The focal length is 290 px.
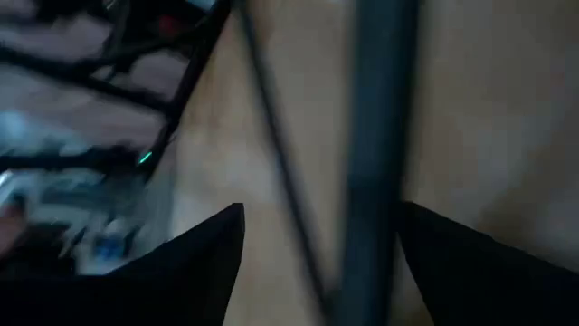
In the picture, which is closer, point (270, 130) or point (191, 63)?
point (270, 130)

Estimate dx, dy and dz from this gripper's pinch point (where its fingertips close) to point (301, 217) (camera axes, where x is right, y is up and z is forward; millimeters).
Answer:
(-5, -19, 96)

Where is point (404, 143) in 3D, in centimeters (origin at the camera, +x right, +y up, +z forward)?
(5.6, 1.0, 14.6)

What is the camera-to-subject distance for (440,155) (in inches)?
5.10

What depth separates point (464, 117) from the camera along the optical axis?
0.124 metres

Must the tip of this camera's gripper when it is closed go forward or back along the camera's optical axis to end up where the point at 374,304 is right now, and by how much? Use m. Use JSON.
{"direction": "forward", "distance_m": 0.027}

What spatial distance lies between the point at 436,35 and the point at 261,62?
0.217 metres

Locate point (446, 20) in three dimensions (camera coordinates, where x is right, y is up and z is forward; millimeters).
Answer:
(74, 69, 141)

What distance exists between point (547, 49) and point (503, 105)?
2.3cm

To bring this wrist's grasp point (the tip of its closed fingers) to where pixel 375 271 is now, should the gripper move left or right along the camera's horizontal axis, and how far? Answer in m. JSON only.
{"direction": "right", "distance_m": 0.029}

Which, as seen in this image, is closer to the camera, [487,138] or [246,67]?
[487,138]

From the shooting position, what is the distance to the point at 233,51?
1.391 ft

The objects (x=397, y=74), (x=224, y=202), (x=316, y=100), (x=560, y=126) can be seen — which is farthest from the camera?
(x=224, y=202)

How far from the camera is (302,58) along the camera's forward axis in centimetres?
25.2

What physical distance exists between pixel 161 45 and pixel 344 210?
57.4cm

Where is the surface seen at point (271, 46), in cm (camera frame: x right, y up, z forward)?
(-2.3, 12.4, 31.2)

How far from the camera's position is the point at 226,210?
97 mm

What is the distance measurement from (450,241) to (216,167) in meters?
0.332

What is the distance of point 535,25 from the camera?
4.28 inches

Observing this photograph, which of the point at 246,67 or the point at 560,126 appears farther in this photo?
the point at 246,67

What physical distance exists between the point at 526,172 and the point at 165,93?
28.52 inches

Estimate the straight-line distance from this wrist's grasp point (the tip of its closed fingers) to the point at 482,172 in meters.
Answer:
0.065

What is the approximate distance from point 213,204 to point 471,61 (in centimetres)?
30.5

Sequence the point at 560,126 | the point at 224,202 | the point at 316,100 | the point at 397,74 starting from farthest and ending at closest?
the point at 224,202 > the point at 316,100 > the point at 397,74 > the point at 560,126

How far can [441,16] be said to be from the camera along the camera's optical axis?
0.143 meters

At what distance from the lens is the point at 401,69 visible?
156 mm

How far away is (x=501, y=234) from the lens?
10.3 cm
